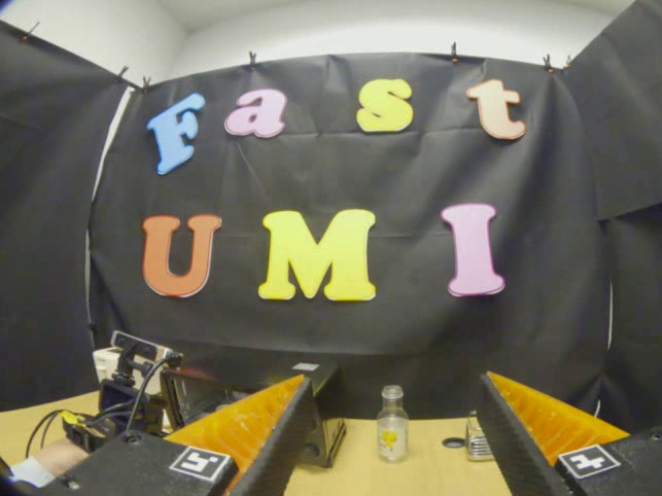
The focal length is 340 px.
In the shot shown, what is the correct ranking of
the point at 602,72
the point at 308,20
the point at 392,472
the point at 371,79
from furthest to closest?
the point at 308,20 > the point at 371,79 > the point at 602,72 > the point at 392,472

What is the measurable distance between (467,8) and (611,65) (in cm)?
103.6

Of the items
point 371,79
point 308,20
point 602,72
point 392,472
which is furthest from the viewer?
point 308,20

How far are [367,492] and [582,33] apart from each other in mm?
2329

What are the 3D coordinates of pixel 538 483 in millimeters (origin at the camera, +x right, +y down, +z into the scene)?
(53, 76, 55)

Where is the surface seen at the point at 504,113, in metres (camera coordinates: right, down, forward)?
(0.589, -0.548, 0.956)

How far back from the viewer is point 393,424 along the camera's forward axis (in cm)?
52.6

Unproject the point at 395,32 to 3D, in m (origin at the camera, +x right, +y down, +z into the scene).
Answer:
(0.247, -1.158, 1.225)

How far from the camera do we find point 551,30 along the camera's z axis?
1070 millimetres

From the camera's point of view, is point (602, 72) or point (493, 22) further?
point (493, 22)

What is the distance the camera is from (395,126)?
102.9cm

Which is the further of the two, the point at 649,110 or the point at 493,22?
the point at 493,22

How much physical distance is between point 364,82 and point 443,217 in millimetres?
662

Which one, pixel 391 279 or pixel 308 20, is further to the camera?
pixel 308 20

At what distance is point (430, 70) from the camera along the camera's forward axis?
1.060m

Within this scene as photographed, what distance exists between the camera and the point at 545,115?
0.900 meters

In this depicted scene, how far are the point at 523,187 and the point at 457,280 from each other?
0.390 m

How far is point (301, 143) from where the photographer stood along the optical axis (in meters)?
1.067

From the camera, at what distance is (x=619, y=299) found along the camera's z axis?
660mm

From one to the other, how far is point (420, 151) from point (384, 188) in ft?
0.621

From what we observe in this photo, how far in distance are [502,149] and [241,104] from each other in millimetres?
966

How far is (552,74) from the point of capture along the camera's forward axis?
94.3cm

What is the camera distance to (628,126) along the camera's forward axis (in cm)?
59.2
